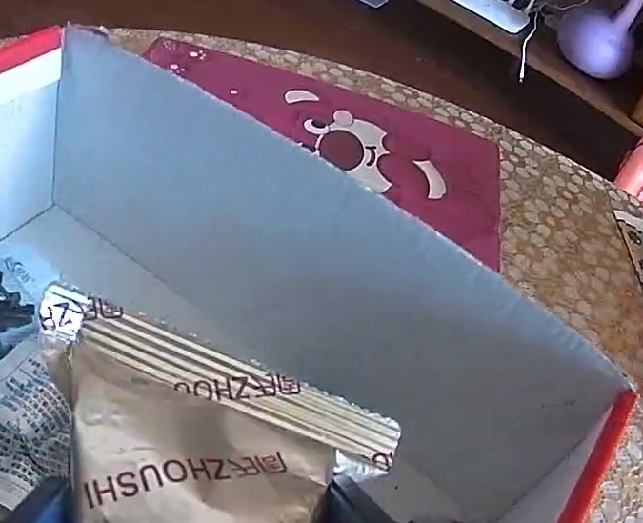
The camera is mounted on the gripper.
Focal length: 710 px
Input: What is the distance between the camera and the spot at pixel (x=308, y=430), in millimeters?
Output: 150mm
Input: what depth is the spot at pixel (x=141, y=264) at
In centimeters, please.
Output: 34.2cm
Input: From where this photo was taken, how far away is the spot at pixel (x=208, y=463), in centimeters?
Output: 13.3cm
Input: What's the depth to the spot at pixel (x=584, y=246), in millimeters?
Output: 473mm
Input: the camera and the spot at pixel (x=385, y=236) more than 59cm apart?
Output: No
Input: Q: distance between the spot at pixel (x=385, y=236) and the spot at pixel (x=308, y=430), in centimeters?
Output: 12.0cm
